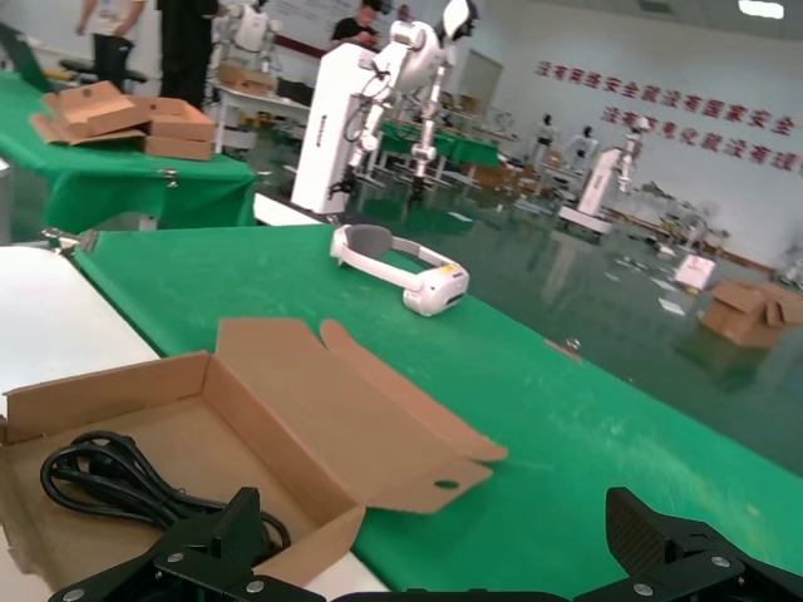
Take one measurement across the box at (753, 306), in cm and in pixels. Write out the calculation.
Actual span ≈ 38.7 cm
Opposite edges: (751, 346), (755, 284)
Span in the image = √((755 - 751)² + (346 - 284)²) = 62 px
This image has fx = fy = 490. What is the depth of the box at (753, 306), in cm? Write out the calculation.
Depth = focal length · actual span / span in the image = 490 · 38.7 / 62 = 305.9 cm
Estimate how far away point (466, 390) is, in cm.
63.2
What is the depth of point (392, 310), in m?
0.780
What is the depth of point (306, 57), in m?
5.484
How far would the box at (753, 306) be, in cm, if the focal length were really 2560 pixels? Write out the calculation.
Depth = focal length · actual span / span in the image = 2560 · 38.7 / 62 = 1597.9 cm
